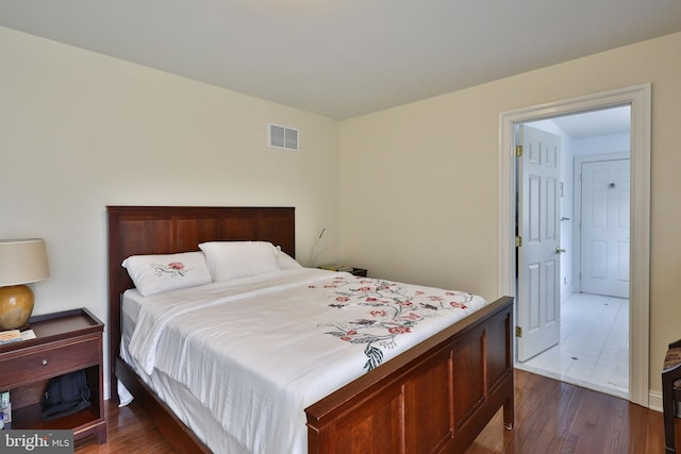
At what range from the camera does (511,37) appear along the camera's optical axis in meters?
2.30

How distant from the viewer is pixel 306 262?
401 cm

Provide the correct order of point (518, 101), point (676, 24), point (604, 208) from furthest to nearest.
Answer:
1. point (604, 208)
2. point (518, 101)
3. point (676, 24)

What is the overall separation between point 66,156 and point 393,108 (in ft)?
9.33

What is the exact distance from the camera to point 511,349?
225 cm

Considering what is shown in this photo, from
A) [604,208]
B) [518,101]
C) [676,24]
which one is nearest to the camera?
[676,24]

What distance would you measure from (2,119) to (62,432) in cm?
184

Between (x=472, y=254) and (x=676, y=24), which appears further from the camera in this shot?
(x=472, y=254)

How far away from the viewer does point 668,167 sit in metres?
2.34

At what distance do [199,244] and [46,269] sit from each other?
1.05m

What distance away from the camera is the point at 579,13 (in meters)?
2.03

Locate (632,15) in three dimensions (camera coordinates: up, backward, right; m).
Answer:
(1.20, -2.05, 1.65)

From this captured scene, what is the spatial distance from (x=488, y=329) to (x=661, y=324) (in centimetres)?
136

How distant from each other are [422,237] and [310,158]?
4.90 ft

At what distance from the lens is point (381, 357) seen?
143 centimetres

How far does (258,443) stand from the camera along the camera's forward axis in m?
1.23

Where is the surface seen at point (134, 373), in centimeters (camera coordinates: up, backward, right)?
(-91, -224, -128)

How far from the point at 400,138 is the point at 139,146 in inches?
93.6

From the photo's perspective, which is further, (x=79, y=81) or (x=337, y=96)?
(x=337, y=96)

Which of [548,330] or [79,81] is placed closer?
[79,81]

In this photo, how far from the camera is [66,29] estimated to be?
2178 mm

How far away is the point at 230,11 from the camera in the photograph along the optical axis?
77.9 inches

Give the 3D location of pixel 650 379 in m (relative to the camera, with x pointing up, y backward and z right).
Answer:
(-1.02, -2.41, 2.07)
